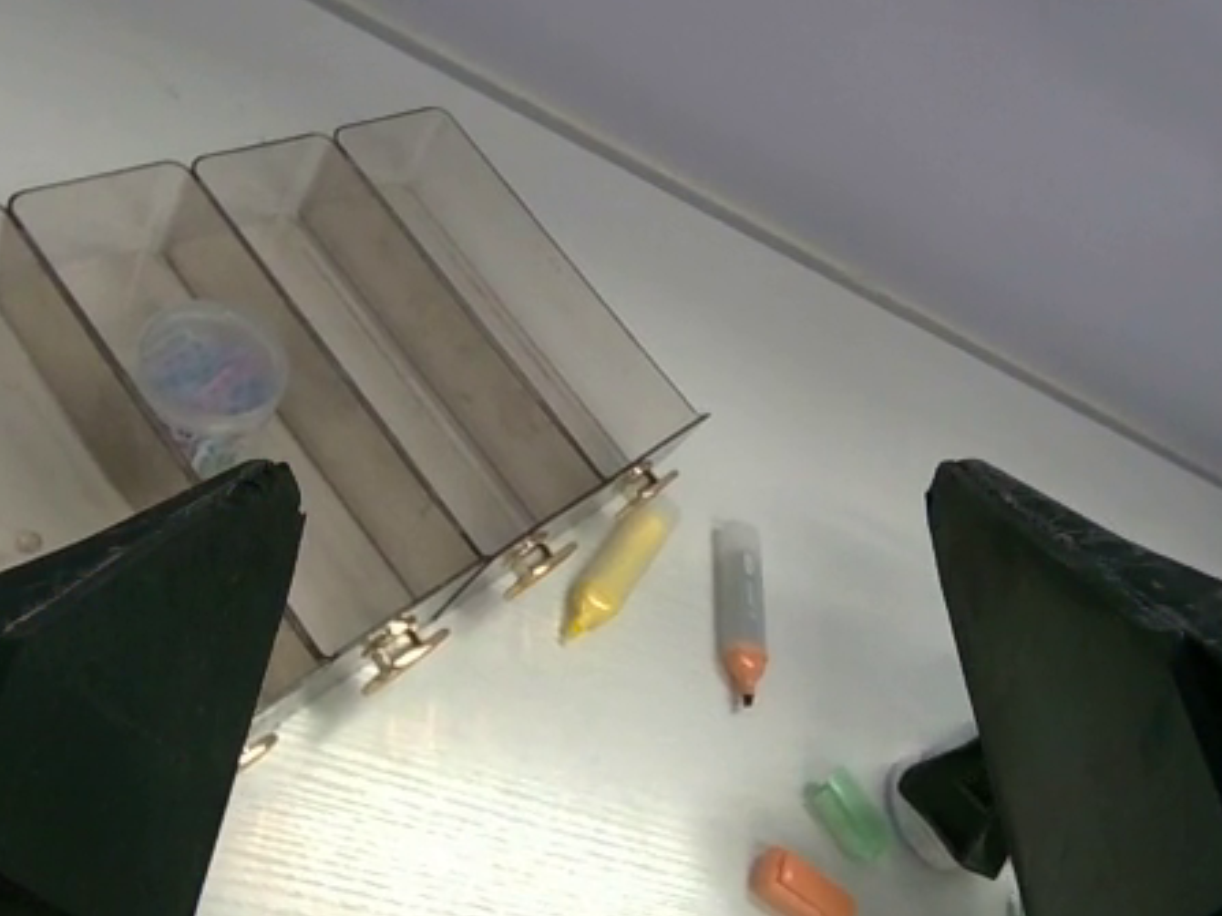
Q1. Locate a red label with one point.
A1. I don't see any red label in this image.

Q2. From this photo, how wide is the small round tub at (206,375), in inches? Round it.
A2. 2 inches.

